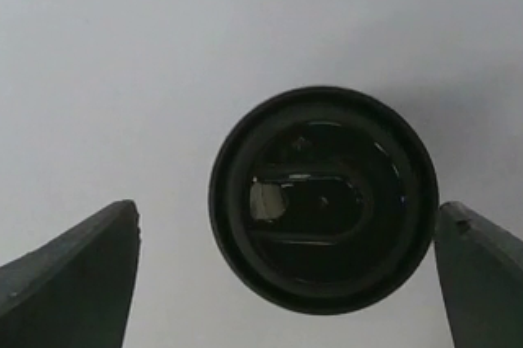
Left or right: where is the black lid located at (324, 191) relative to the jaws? right
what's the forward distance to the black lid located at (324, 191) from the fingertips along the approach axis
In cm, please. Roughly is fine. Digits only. 5
